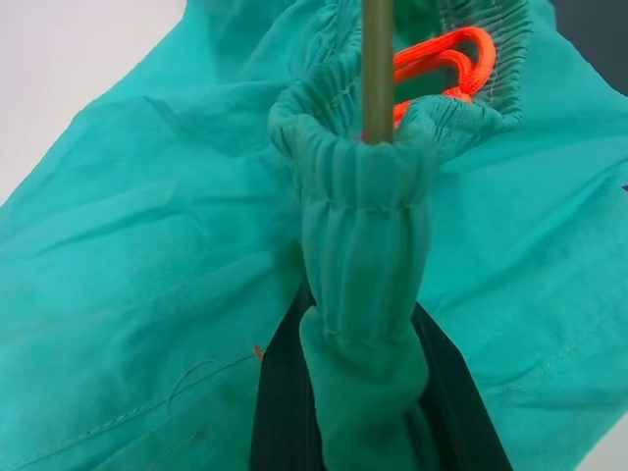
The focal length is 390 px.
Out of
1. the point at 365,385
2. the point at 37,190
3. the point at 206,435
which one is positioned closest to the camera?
the point at 365,385

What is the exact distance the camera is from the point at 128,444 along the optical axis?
0.093 meters

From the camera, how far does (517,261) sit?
0.109m

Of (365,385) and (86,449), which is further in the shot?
(86,449)

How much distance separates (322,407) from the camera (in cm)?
5.8

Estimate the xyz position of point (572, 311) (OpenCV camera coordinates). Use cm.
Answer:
(7.3, 2.1, 10.7)

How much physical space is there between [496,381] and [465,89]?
79 mm

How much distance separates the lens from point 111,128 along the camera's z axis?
0.130 metres

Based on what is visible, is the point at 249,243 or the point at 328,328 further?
the point at 249,243

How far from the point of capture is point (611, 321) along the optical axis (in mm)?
106

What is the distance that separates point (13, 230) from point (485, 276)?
141mm

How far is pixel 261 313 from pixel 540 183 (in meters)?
0.093

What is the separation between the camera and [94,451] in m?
0.093

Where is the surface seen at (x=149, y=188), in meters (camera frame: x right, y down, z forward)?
(-0.051, -0.015, 0.118)

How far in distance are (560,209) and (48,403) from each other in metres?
0.152

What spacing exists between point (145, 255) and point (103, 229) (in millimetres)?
19

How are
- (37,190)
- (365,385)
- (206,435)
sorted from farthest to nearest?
(37,190)
(206,435)
(365,385)

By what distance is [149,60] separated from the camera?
5.88 inches

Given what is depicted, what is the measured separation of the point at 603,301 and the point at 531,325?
0.024 metres

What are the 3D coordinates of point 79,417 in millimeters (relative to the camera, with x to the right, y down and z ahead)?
(-58, 45, 95)

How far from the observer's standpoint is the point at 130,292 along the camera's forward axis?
0.343 ft

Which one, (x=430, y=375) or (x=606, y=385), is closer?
(x=430, y=375)

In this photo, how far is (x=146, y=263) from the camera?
0.108 meters
